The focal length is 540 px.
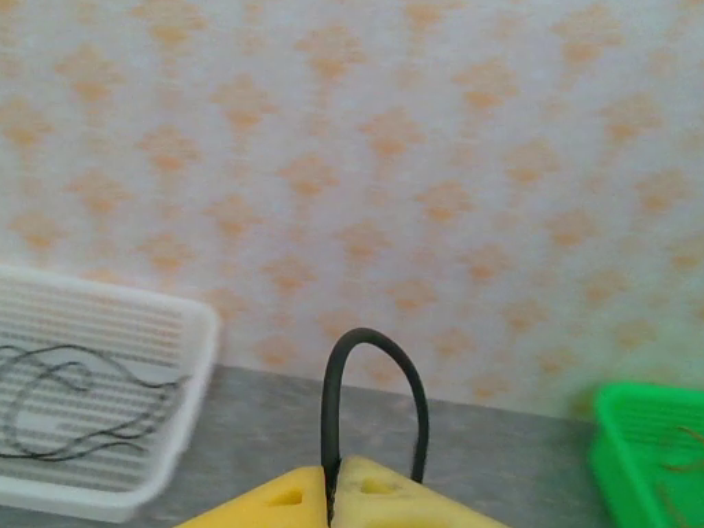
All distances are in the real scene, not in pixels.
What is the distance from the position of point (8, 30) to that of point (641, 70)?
56.3cm

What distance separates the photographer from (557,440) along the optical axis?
0.714 meters

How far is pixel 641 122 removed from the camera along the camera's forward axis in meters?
0.522

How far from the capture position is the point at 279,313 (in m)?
0.653

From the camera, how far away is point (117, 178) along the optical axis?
0.554 metres

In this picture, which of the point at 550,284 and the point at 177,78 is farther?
the point at 550,284

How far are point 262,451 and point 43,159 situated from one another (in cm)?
39.0

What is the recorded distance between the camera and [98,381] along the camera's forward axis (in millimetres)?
621

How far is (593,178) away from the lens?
0.554 meters

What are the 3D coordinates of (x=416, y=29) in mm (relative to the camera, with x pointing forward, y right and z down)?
(476, 55, -202)

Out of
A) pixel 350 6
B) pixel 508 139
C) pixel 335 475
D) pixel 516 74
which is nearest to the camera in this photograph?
pixel 335 475

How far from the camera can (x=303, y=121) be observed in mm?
521

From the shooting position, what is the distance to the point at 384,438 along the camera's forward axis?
2.158ft

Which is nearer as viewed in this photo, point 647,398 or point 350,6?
point 350,6

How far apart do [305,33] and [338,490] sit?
46.5 cm

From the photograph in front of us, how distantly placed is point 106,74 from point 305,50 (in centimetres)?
18.6

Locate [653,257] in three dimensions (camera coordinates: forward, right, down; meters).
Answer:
(0.607, 0.334, -0.007)

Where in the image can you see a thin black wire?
(368, 335)
